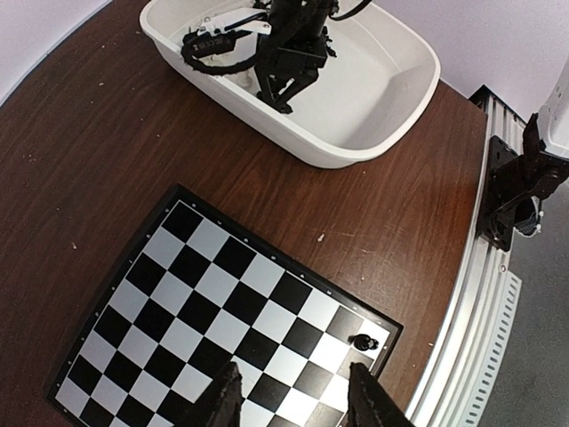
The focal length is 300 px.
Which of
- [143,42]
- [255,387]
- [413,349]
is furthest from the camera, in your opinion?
[143,42]

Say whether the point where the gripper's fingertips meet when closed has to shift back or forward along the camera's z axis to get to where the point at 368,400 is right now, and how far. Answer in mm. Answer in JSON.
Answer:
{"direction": "back", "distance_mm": 25}

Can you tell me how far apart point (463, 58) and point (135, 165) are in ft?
1.83

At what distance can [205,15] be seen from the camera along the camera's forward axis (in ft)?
1.22

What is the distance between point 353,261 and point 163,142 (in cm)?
25.4

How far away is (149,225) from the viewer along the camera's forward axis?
0.27 metres

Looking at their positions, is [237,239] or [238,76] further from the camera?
[238,76]

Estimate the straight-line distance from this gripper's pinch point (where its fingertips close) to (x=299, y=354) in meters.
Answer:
0.19

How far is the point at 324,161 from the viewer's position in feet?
0.98

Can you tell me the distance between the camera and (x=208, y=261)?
0.901 feet

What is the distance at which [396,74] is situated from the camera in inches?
15.86

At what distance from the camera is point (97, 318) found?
237mm

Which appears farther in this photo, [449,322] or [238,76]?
[238,76]

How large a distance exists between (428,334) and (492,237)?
171 mm

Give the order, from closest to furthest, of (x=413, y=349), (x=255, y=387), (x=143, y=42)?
(x=255, y=387)
(x=413, y=349)
(x=143, y=42)

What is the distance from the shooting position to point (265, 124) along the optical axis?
11.49 inches

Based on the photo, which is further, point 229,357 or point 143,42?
point 143,42

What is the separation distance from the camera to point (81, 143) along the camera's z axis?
296 mm

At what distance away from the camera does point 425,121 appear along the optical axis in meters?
0.40

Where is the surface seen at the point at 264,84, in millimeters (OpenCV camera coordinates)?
(-30, -144, 291)

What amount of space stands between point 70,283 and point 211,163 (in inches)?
8.11

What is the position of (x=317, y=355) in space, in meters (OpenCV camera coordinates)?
(0.024, 0.128, 0.268)

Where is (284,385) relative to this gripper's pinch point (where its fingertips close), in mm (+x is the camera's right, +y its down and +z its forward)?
(-9, 101, 161)

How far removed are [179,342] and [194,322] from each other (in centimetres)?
2.5

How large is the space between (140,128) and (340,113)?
0.830 ft

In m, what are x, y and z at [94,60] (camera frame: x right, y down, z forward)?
(-0.293, -0.239, 0.332)

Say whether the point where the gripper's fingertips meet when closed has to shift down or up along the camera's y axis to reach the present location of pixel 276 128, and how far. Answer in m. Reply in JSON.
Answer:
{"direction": "up", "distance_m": 0.143}
